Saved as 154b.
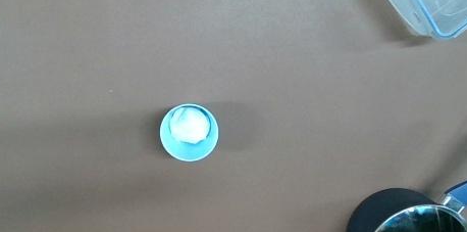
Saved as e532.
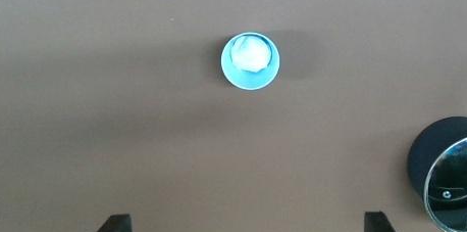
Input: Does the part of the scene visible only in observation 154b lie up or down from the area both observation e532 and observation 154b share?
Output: up
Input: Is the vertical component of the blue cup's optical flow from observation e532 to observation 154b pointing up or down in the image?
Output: down
